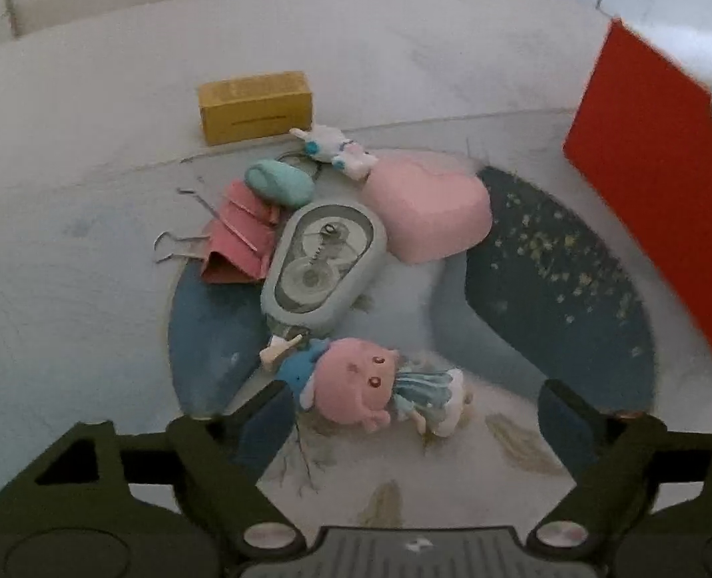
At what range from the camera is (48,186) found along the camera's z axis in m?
0.27

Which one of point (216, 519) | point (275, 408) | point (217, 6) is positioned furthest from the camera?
point (217, 6)

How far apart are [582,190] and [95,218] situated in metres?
0.30

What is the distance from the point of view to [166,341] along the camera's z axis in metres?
0.21

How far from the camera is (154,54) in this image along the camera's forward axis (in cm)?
37.6

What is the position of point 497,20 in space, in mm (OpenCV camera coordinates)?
(144, -286, 460)

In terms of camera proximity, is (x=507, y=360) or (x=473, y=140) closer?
(x=507, y=360)

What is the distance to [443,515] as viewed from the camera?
0.571ft

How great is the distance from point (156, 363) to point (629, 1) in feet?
8.62

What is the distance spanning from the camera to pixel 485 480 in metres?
0.18

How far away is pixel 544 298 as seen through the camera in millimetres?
239

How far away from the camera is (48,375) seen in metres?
0.20

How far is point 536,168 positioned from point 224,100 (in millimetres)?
203

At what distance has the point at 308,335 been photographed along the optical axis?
209 millimetres

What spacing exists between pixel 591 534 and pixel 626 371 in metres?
0.18

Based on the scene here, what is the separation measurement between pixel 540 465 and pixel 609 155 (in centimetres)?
19.7

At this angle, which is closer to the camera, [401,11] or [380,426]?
[380,426]

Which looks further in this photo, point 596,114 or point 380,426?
point 596,114

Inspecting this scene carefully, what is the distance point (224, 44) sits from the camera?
0.39 metres

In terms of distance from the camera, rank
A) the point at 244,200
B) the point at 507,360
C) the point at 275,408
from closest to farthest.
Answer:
the point at 275,408, the point at 507,360, the point at 244,200

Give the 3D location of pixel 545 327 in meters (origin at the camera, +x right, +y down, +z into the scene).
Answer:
(0.091, 0.019, 0.228)

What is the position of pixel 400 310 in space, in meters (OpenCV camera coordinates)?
(0.021, 0.010, 0.231)

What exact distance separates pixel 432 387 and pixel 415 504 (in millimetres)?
46
